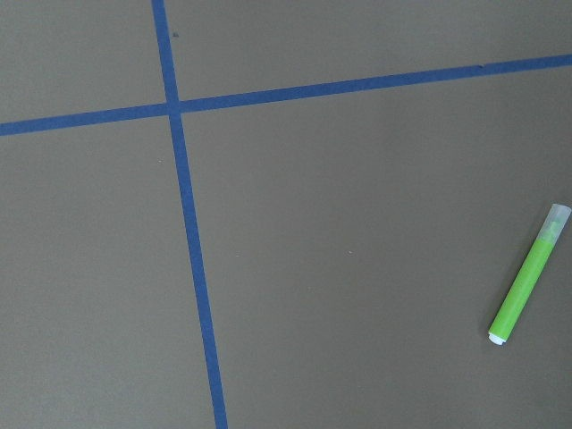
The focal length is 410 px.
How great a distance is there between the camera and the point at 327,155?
1.170ft

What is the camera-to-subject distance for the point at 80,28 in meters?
0.338

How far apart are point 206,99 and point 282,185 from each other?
9.6cm

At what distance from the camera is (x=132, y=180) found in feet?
1.134

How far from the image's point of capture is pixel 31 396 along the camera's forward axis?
0.346 m

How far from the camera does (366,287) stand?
1.191 ft

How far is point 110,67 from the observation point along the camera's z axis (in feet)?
1.119

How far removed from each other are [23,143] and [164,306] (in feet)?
0.577

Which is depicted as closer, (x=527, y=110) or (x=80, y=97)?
(x=80, y=97)

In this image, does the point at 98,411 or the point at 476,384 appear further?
the point at 476,384

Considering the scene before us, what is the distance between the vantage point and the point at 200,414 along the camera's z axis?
35.7cm

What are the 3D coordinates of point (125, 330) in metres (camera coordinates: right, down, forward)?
(-0.135, 0.096, 0.350)

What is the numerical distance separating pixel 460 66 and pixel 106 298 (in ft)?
1.192

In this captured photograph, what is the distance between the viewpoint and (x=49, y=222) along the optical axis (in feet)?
1.122

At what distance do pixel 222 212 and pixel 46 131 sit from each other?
157 millimetres

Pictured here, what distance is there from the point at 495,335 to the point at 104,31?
1.379 ft

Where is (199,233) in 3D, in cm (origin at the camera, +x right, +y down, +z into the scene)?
(-7.3, 1.5, 35.1)

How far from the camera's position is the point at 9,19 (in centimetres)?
33.4

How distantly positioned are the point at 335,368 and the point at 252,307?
0.092 m

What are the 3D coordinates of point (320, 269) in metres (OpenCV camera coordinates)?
(0.030, 0.046, 0.360)

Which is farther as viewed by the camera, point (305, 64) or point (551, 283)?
point (551, 283)
